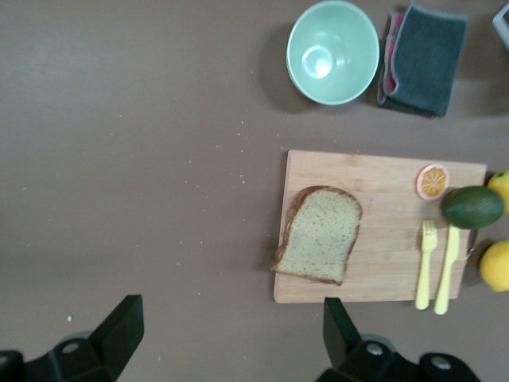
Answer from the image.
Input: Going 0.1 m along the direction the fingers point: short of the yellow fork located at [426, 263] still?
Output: Yes
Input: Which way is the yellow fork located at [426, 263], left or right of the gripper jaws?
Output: right
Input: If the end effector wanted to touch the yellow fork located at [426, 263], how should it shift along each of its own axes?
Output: 0.294 m right, 0.095 m down, 0.327 m forward
